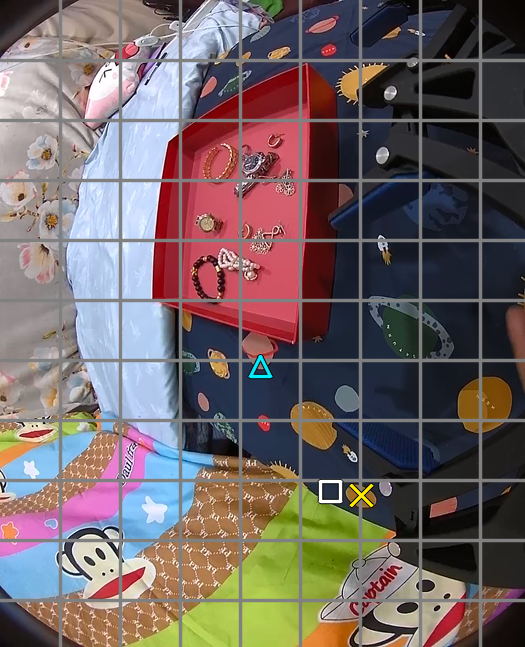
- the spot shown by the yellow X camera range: 0.189 meters
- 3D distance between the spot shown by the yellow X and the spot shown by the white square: 0.036 meters
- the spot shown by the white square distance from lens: 0.213 meters
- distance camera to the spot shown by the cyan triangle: 0.261 meters
